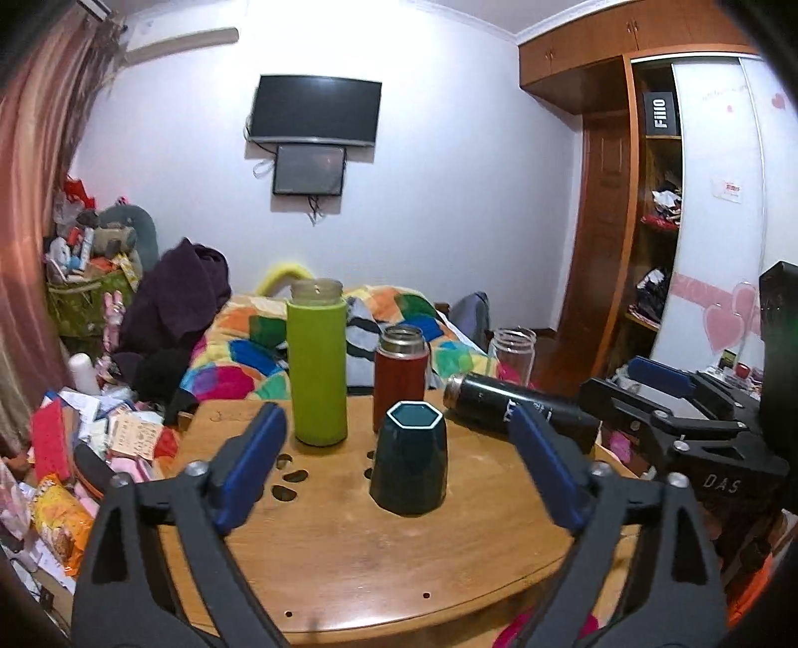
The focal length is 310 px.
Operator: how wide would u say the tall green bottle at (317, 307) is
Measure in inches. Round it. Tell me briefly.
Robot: For the tall green bottle at (317, 307), the width is 2in.
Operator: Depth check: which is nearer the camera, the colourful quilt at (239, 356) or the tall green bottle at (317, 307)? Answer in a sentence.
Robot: Comparing the colourful quilt at (239, 356) and the tall green bottle at (317, 307), the smaller distance from the camera belongs to the tall green bottle.
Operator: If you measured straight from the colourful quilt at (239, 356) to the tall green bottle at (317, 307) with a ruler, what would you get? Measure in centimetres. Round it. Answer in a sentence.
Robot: The direct distance between the colourful quilt at (239, 356) and the tall green bottle at (317, 307) works out to 52cm.
